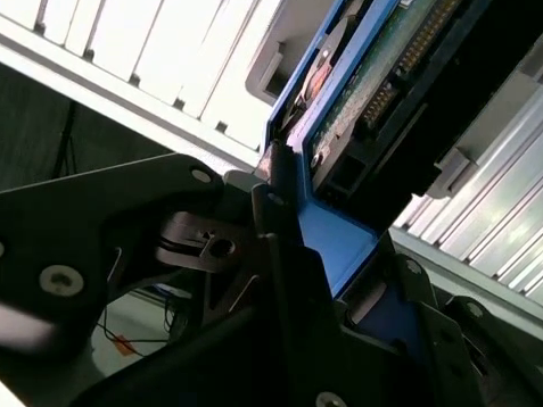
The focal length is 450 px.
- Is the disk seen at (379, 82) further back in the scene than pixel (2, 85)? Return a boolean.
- false
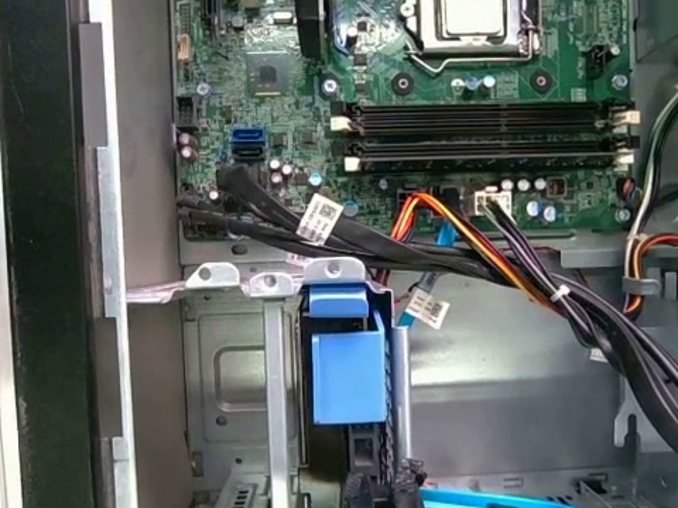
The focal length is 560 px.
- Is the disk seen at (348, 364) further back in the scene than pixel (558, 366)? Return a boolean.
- false
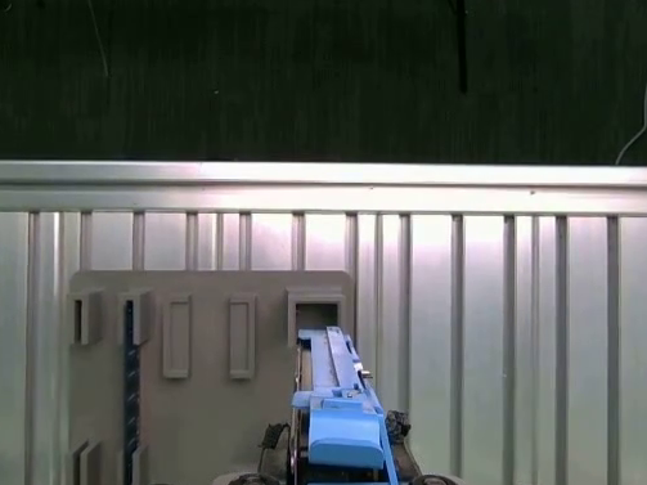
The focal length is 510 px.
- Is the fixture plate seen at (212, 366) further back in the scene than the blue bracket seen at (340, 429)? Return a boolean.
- true
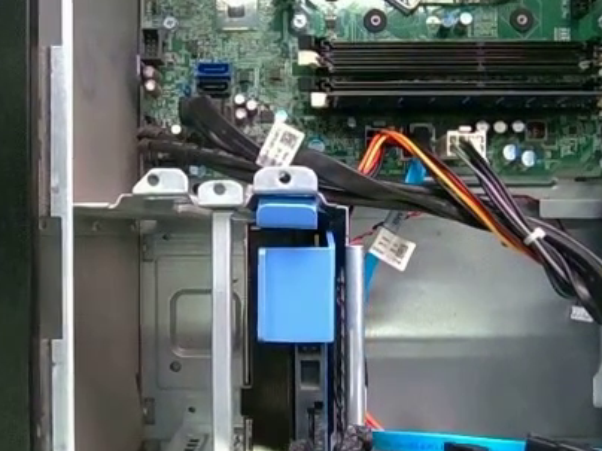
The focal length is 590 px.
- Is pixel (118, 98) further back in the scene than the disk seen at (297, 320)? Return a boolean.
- true
